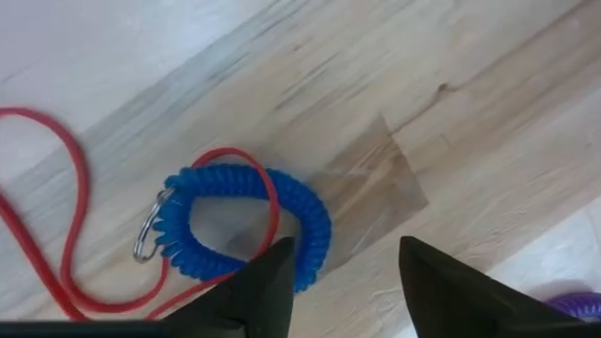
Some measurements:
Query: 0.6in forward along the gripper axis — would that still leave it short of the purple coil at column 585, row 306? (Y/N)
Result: Y.
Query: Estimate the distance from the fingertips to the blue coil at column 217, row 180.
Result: 4.7cm.
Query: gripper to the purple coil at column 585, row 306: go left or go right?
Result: Right.
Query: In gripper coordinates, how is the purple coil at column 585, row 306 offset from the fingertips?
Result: Right 11.2cm, down 4.7cm, forward 3.1cm.
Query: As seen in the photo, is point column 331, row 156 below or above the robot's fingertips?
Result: Above.
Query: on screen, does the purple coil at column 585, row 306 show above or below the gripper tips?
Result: Below.
